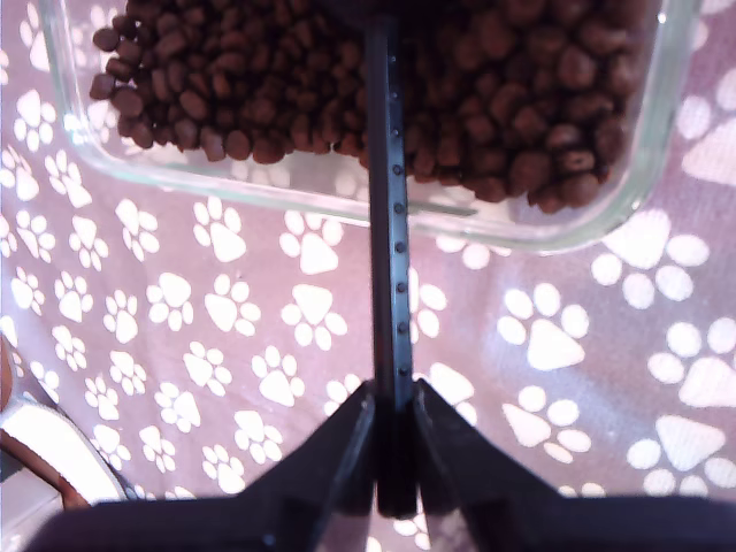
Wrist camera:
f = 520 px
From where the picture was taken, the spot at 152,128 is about 18.2cm away.
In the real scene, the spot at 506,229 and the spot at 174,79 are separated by 12.2cm, point to point.
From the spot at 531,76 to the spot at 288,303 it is 15.2cm.
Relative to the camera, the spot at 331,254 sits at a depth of 22.2cm.
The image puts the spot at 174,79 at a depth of 17.1cm.
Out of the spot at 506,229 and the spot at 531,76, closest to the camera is the spot at 531,76.
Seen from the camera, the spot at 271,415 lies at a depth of 27.0cm.
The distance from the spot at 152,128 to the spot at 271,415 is 15.3cm.
